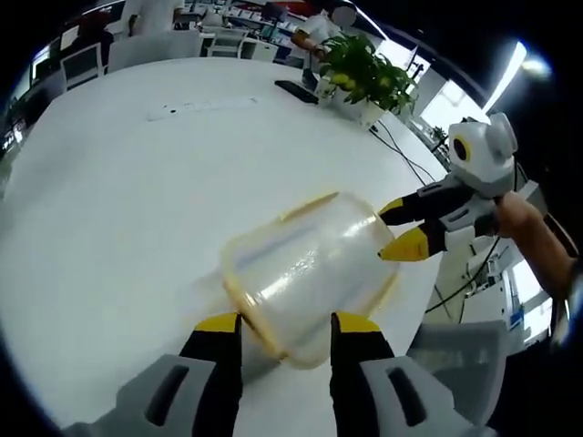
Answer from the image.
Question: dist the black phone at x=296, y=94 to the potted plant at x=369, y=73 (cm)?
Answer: 25.7

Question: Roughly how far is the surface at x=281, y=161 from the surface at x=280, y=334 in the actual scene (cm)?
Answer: 26.2

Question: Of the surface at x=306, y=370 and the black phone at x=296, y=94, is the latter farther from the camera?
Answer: Yep.

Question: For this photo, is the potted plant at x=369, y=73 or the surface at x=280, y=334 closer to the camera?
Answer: surface at x=280, y=334

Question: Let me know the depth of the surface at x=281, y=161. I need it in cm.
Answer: 30.7

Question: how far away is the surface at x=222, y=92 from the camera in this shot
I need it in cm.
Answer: 38.4

